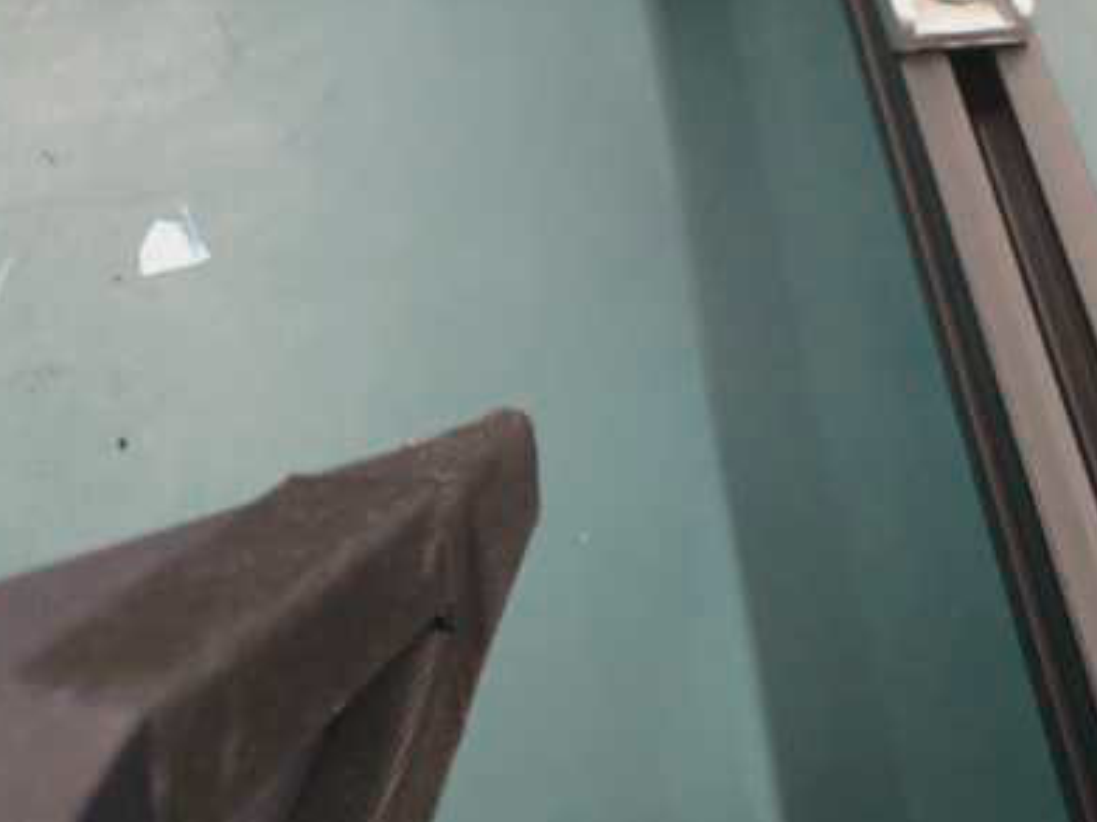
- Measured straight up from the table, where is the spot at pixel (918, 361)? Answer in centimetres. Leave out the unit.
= 0.0
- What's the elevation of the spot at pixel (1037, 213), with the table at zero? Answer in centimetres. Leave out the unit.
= 3.3
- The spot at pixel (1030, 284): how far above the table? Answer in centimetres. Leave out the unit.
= 3.2
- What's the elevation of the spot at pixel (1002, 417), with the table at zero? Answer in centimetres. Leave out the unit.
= 3.4
